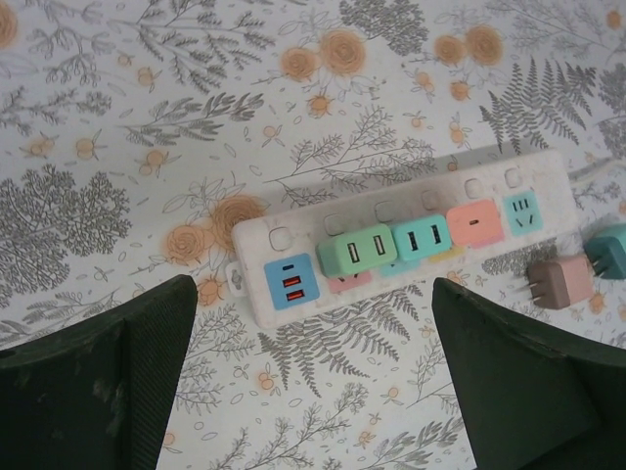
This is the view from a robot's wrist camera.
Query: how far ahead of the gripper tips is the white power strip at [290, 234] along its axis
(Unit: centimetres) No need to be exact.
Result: 10 centimetres
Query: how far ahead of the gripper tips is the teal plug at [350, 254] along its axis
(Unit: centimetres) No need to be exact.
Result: 6 centimetres
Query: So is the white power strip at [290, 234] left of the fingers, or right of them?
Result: Left
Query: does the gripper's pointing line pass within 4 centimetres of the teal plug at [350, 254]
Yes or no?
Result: No
